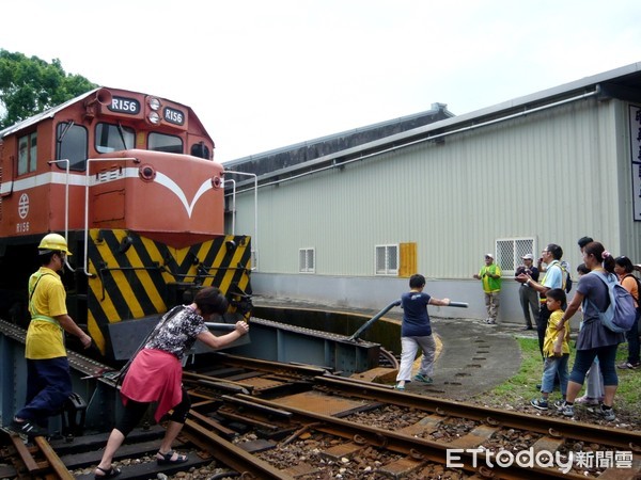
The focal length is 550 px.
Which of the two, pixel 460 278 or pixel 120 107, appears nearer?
pixel 120 107

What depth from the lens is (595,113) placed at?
10.4 m

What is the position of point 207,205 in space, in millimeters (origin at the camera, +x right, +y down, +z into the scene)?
(-1603, -494, 7770)

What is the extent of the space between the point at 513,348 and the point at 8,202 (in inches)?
327

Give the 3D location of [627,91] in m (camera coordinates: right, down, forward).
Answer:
(5.71, -2.77, 10.16)

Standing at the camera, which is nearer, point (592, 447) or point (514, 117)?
point (592, 447)

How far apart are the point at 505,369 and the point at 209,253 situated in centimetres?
440

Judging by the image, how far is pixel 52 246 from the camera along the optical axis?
15.7ft

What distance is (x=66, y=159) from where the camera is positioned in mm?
7367

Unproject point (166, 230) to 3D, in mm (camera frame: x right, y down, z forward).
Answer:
(-2047, -120, 7246)

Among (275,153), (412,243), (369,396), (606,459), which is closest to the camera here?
(606,459)

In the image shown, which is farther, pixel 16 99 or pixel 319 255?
pixel 16 99

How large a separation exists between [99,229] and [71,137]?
163cm

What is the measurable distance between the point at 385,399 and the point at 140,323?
315 centimetres

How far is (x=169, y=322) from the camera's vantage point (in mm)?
4125

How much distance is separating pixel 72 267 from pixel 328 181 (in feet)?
35.6

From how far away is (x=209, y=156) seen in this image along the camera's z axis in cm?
895

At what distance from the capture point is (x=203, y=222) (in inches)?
303

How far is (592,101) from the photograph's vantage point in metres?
10.4

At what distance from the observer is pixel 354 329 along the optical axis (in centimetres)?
1350

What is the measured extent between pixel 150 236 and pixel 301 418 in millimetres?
3249

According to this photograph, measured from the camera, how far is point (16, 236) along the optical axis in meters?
8.03

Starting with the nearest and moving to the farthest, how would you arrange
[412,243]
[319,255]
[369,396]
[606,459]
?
[606,459] < [369,396] < [412,243] < [319,255]
